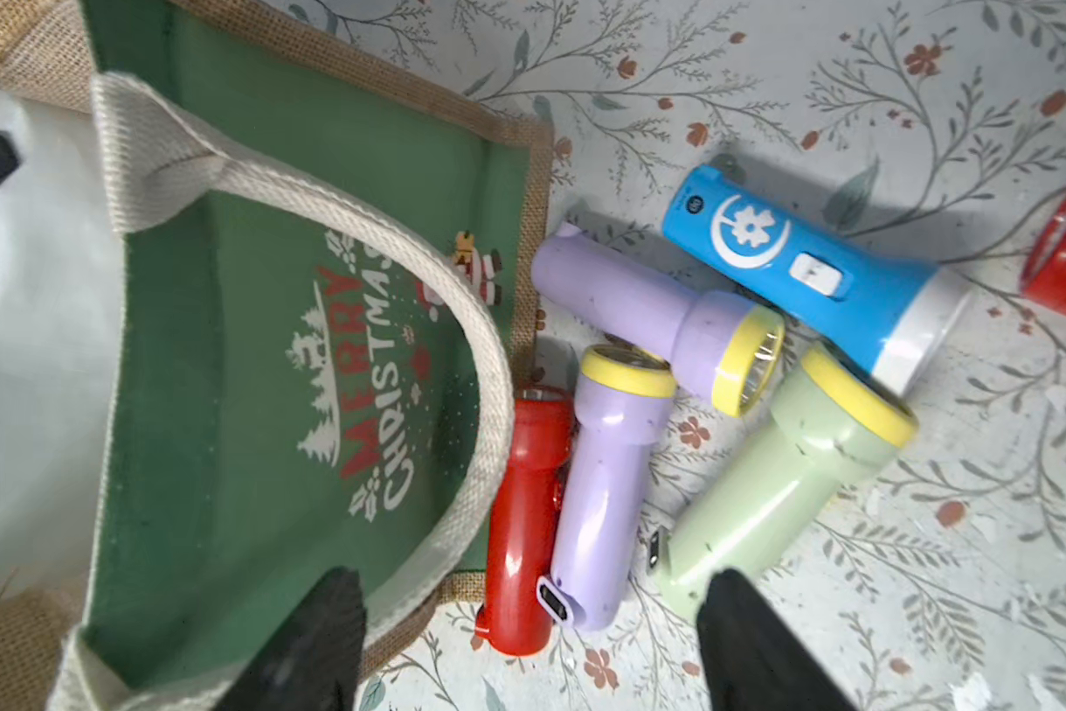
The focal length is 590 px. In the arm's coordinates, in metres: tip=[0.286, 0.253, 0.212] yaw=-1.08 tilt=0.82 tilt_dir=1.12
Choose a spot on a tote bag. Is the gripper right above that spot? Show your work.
Tote bag: at (270, 345)
Spot straight below the gripper: (762, 474)
Error right in the picture ≈ -0.115 m
Error up in the picture ≈ 0.042 m
Picture right, in the arm's axes = (cos(yaw), sin(yaw)) = (cos(-1.08), sin(-1.08)) = (0.471, -0.882)
Picture up, in the arm's axes = (-sin(yaw), cos(yaw)) = (0.882, 0.471)
Move = error right * picture right + error up * picture up = -0.115 * (0.471, -0.882) + 0.042 * (0.882, 0.471) = (-0.017, 0.121) m
New position = tip + move = (0.286, 0.253) + (-0.017, 0.121) = (0.269, 0.374) m
Distance to move = sqrt((-0.017)^2 + 0.121^2) = 0.122 m
Lined up (within 0.02 m)? 0.122 >= 0.02, so no
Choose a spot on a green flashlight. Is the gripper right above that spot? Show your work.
Green flashlight: at (779, 480)
Spot straight below the gripper: (762, 474)
Error right in the picture ≈ 0.007 m
Error up in the picture ≈ -0.002 m
Picture right, in the arm's axes = (cos(yaw), sin(yaw)) = (cos(-1.08), sin(-1.08)) = (0.471, -0.882)
Picture up, in the arm's axes = (-sin(yaw), cos(yaw)) = (0.882, 0.471)
Move = error right * picture right + error up * picture up = 0.007 * (0.471, -0.882) + (-0.002) * (0.882, 0.471) = (0.002, -0.007) m
New position = tip + move = (0.286, 0.253) + (0.002, -0.007) = (0.288, 0.246) m
Distance to move = sqrt(0.002^2 + (-0.007)^2) = 0.007 m
Lined up (within 0.02 m)? 0.007 < 0.02, so yes
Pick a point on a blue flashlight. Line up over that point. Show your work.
Blue flashlight: at (806, 272)
Spot straight below the gripper: (762, 474)
Error right in the picture ≈ 0.022 m
Error up in the picture ≈ 0.072 m
Picture right, in the arm's axes = (cos(yaw), sin(yaw)) = (cos(-1.08), sin(-1.08)) = (0.471, -0.882)
Picture up, in the arm's axes = (-sin(yaw), cos(yaw)) = (0.882, 0.471)
Move = error right * picture right + error up * picture up = 0.022 * (0.471, -0.882) + 0.072 * (0.882, 0.471) = (0.074, 0.015) m
New position = tip + move = (0.286, 0.253) + (0.074, 0.015) = (0.360, 0.268) m
Distance to move = sqrt(0.074^2 + 0.015^2) = 0.076 m
Lined up already (within 0.02 m)? 0.076 >= 0.02, so no
